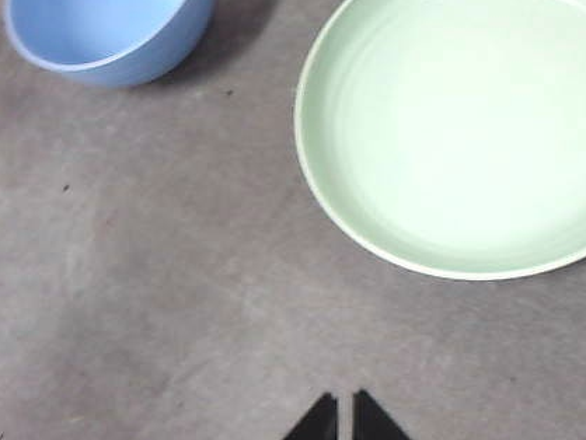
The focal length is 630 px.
Operator: Range to the point at (42, 74) (inches)? Just the number.
Robot: 18
Operator: Guess how far the point at (223, 436) is from the lens. Report lengths in inches. Just the number.
Robot: 13
Operator: How much distance separates the camera from the point at (220, 77) (inches)? Just the number.
Robot: 16
Operator: Is the point at (529, 320) nearer than 7 inches to the camera or not?
Robot: No.
Operator: Which sits further from the lens, the point at (565, 360) or the point at (404, 145)?
Robot: point at (404, 145)
Operator: Guess how far the point at (147, 73) is from the lens. Report lengths in inches. Just the number.
Robot: 16
